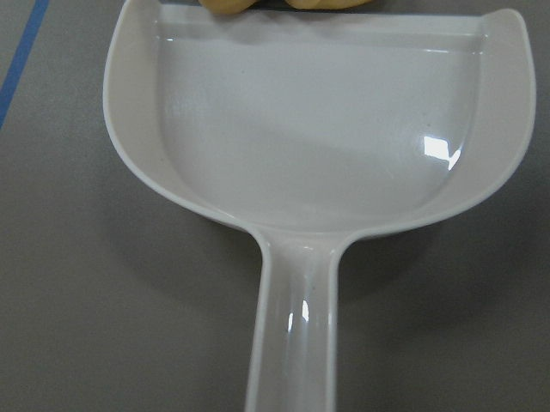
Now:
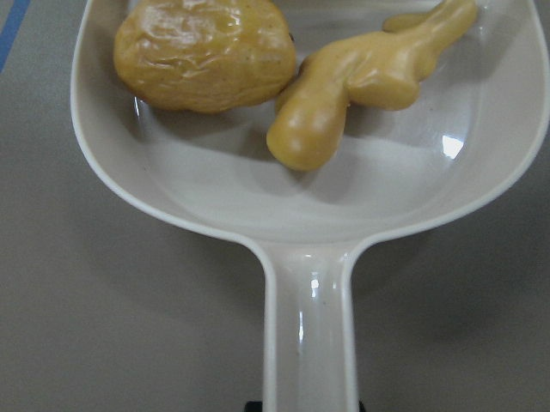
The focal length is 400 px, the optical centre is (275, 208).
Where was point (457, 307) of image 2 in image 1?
[439, 315]
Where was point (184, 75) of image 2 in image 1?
moved
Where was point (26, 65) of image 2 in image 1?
[31, 103]
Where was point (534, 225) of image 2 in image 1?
[508, 235]
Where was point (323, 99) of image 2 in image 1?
moved
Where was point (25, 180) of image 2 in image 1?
[32, 210]
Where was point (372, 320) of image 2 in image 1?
[359, 330]
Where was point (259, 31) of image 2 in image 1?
moved
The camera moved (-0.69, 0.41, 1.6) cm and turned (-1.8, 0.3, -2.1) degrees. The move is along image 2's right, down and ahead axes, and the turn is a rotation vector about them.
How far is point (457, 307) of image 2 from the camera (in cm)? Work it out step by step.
In image 1: (439, 315)
Lens distortion: small
Corrected for the turn = (439, 315) rotated by (1.8, -0.3, 2.1) degrees = (431, 307)
Disparity in x = 431 - 457 = -26 px
Pixels from centre = 431 - 275 = 156 px
Depth = (focal length · move right - pixels from centre · move ahead) / disparity = (400 · (-0.69) - 156 · 1.6) / (-26) = (-276 - 249.6) / (-26) = -525.6 / (-26) = 20.2 cm
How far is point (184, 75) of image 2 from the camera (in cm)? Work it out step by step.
In image 1: it moved, so can't triangulate
Depth ≈ 19.0 cm
